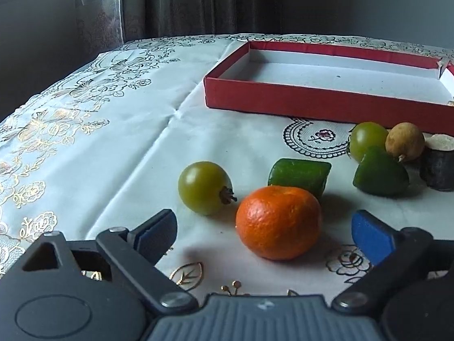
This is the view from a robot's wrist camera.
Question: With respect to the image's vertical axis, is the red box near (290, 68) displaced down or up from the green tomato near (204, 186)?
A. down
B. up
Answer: B. up

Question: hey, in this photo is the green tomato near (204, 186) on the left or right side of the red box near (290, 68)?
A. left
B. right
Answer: A. left

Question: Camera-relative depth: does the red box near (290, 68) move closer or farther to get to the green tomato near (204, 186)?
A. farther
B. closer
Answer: B. closer

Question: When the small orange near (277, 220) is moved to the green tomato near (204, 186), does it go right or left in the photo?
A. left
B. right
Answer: A. left

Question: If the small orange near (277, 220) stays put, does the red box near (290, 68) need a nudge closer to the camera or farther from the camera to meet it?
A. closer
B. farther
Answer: A. closer

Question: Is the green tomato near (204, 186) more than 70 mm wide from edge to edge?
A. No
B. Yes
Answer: A. No

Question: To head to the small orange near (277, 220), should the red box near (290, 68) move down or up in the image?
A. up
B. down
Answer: B. down

